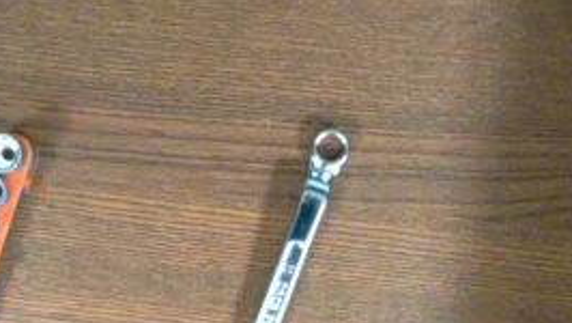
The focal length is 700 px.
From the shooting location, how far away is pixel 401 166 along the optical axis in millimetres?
298

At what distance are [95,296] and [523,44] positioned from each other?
21.0 cm

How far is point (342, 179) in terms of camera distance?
296mm

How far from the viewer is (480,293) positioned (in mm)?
299

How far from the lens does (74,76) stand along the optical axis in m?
0.289

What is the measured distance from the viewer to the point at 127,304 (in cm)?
28.7

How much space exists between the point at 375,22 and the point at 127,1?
4.16 inches

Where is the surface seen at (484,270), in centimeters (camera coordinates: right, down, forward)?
(8.2, 4.5, 29.9)

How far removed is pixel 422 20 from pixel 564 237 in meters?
0.109

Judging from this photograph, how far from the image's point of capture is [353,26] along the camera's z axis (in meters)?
0.299

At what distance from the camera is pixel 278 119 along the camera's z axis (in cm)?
29.5

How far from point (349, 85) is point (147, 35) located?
88 millimetres

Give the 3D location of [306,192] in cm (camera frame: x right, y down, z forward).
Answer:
(0.8, 1.2, 28.4)

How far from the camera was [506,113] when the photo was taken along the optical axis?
0.303 m

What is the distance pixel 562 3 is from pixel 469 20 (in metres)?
0.041

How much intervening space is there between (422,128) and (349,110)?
3.2cm

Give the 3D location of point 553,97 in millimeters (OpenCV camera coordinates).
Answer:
(113, -27, 305)

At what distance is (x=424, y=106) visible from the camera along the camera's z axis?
0.985 ft
